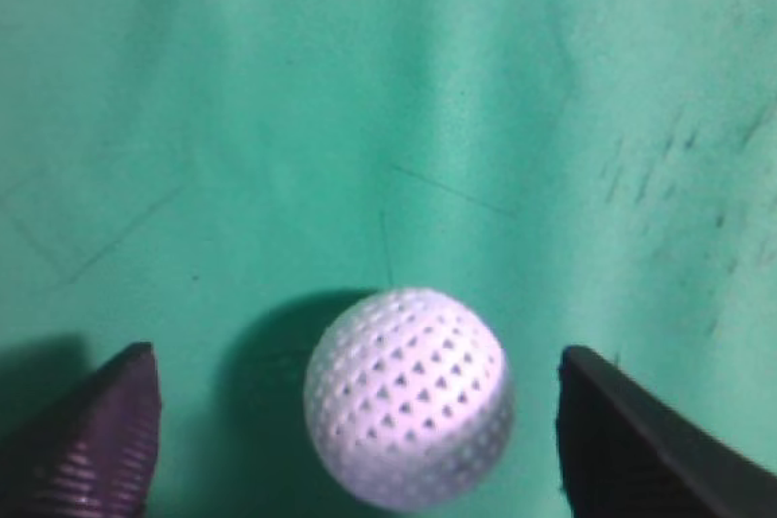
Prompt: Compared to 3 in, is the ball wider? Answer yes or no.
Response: No

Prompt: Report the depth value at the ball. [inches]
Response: About 4 in

